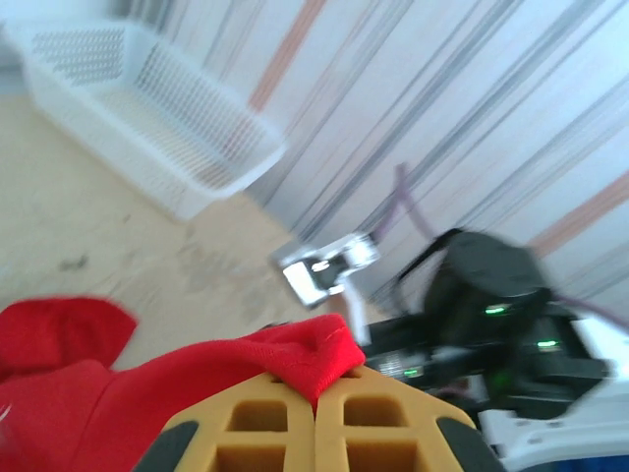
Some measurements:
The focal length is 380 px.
the basket at (162, 123) real width	35.1 centimeters
